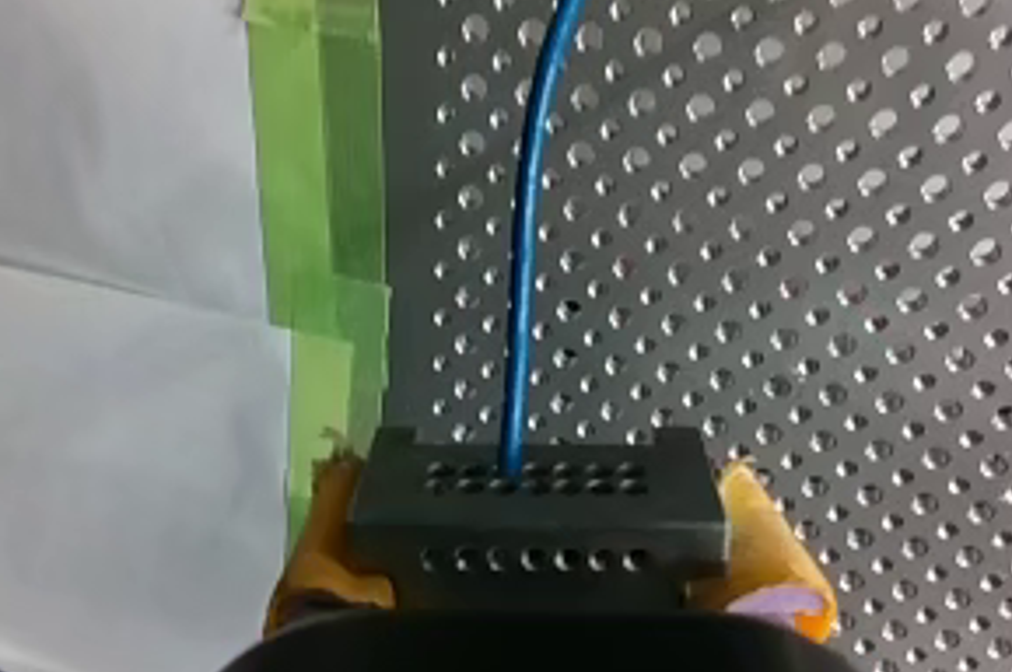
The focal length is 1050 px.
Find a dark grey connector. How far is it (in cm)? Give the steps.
Pixel: (537, 491)
Endpoints: (351, 519), (723, 519)
Size in pixels = 723 − 351 = 372 px
Actual size ≈ 4.1 cm
Distance from the camera = focal length × actual size / size in pixels = 1050 × 4.1 / 372 = 11.6 cm
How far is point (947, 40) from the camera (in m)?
0.335
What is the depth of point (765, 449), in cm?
40.5
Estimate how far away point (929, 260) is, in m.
0.363
